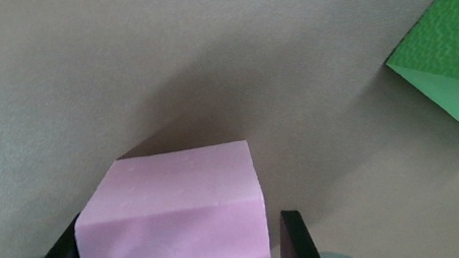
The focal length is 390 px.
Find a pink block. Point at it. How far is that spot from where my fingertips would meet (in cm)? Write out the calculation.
Where the fingertips would meet: pixel (188, 224), depth ≈ 16.4 cm
Pink block: pixel (173, 235), depth ≈ 12.0 cm
Forward = object depth − fingertip depth = 12.0 − 16.4 = -4.4 cm
Right of the fingertips ≈ -0.2 cm
Down from the fingertips ≈ -1.3 cm
Straight-line distance = √(forward² + right² + down²) = √((-4.4)² + (-0.2)² + (-1.3)²) = 4.6 cm
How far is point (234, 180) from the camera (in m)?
0.135
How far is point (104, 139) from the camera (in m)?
0.180
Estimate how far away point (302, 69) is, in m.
0.176
